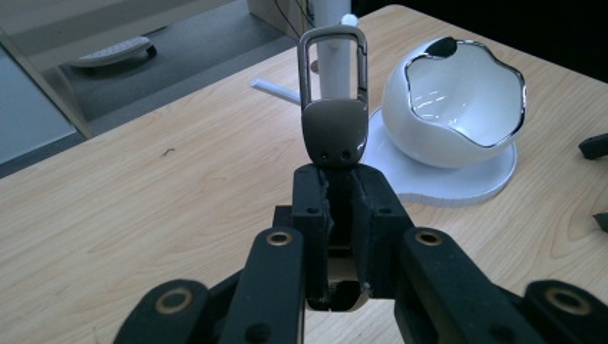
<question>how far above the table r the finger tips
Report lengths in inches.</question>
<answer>7.3</answer>
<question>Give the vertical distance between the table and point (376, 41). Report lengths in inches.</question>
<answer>0.0</answer>
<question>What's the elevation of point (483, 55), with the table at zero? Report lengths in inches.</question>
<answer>3.6</answer>
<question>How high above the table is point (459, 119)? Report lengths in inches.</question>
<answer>1.1</answer>
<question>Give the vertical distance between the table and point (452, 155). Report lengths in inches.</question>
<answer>2.3</answer>
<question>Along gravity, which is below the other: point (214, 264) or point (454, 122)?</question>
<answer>point (214, 264)</answer>
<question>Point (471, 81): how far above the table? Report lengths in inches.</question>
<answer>2.6</answer>
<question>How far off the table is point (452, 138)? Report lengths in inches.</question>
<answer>3.1</answer>
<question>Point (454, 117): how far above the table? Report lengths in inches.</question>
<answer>1.1</answer>
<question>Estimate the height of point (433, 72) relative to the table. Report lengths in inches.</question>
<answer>3.0</answer>
